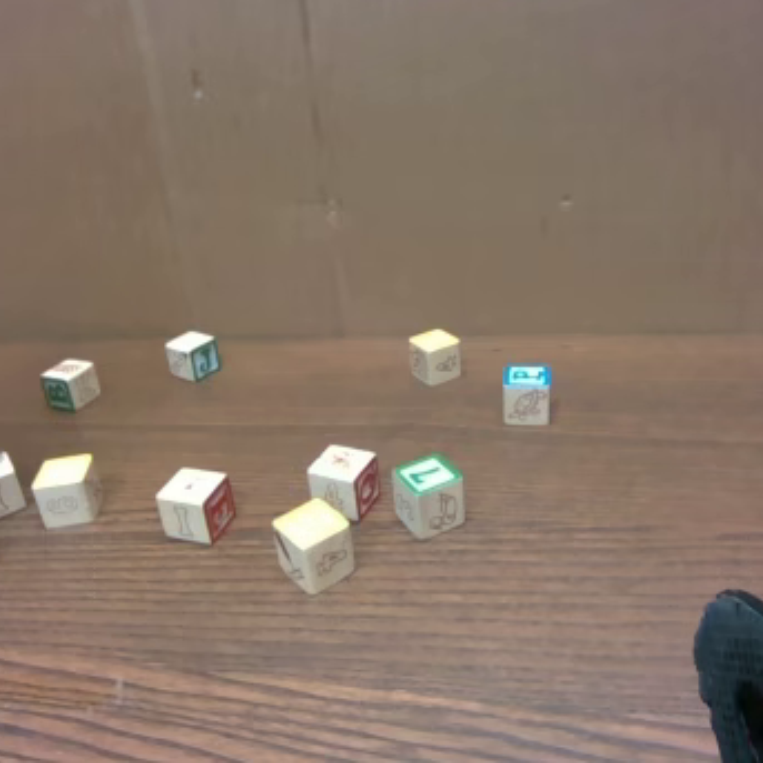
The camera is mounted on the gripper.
If the blue-faced cube @ 526,377 is going to bump into the pale cube @ 194,497 by moving sideways, it has to move which way in the picture, left or right? Answer: Left
Tap the blue-faced cube @ 526,377 on its left side, camera view. Does the blue-faced cube @ 526,377 end up farther or closer, relative to the wooden cube @ 308,530? Answer: Farther
Scrolling through this picture from its upper end, which of the blue-faced cube @ 526,377 or the wooden cube @ 308,530 do you come across first? Answer: The blue-faced cube
